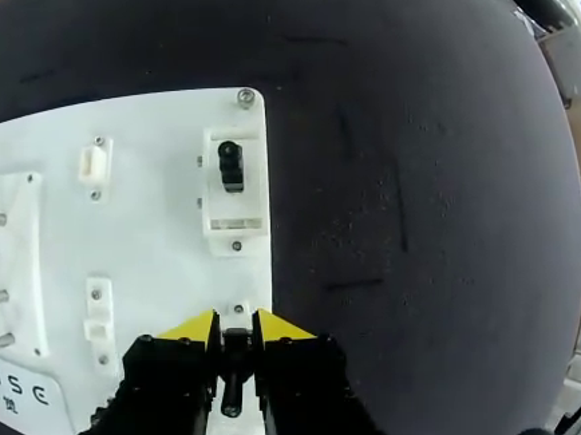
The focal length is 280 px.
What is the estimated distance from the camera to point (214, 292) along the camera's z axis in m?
0.137

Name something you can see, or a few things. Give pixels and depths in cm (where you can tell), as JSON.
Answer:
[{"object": "white board", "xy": [158, 194], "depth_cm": 13.6}, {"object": "slim dark plug", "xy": [233, 370]}]

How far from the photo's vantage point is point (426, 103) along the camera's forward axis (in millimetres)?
182

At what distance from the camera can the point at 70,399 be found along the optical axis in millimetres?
112

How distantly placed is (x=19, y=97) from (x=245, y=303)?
229 millimetres

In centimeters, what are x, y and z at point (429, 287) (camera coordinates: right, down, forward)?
(9.4, 4.6, 16.9)

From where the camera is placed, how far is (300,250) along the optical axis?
0.511ft

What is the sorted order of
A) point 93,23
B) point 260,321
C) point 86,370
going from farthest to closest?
point 93,23 > point 86,370 > point 260,321

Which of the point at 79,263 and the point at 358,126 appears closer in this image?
the point at 79,263

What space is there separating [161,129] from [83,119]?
5.5 centimetres

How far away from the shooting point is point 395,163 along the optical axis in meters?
0.171

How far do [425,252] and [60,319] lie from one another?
23.0 centimetres

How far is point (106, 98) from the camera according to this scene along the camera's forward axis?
142mm

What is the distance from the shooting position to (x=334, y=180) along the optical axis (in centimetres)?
16.3

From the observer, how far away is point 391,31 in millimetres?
184

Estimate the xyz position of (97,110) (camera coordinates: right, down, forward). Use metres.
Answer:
(-0.114, -0.065, 0.133)

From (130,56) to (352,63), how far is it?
0.503 ft

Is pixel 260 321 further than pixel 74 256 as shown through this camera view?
No
